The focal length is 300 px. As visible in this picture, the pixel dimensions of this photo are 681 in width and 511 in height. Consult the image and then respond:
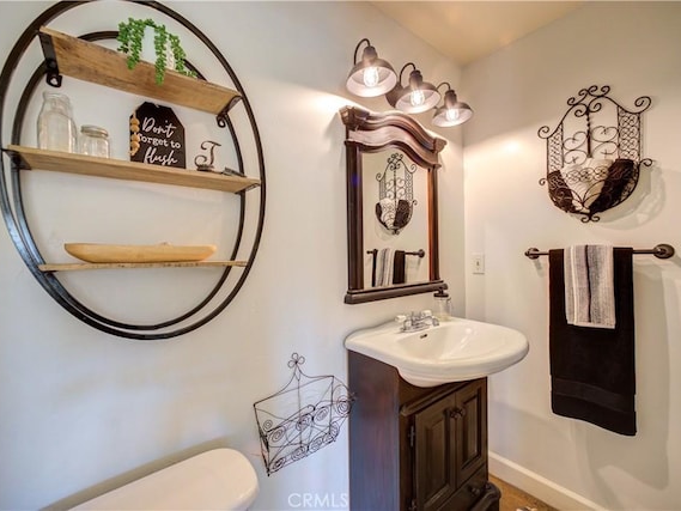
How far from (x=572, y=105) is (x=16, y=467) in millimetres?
2386

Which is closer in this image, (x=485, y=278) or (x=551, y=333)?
(x=551, y=333)

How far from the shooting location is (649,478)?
4.15 ft

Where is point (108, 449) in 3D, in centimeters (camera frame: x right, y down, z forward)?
(-63, 53, 84)

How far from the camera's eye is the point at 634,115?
4.21ft

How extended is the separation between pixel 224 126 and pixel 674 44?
1800 millimetres

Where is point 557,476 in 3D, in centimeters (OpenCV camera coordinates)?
(112, 114, 153)

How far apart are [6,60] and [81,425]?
919 mm

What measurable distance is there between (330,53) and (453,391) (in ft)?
5.04

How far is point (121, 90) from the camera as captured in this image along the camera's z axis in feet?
2.81

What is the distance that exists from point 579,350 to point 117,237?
186cm

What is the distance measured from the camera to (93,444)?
2.68 ft

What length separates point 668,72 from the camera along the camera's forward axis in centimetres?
121

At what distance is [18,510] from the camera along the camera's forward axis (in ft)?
2.42

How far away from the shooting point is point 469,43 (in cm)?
169

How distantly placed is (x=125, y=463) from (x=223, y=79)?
121 centimetres

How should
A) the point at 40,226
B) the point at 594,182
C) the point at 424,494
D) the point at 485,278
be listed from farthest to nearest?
the point at 485,278
the point at 594,182
the point at 424,494
the point at 40,226

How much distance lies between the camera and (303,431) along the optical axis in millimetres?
1196

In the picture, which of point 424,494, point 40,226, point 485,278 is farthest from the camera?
point 485,278

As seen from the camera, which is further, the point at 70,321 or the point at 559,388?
the point at 559,388

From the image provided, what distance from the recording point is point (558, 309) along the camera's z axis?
1438 millimetres

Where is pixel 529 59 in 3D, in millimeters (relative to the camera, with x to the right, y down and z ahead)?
(1023, -1060, 1611)

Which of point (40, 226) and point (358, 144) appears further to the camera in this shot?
point (358, 144)
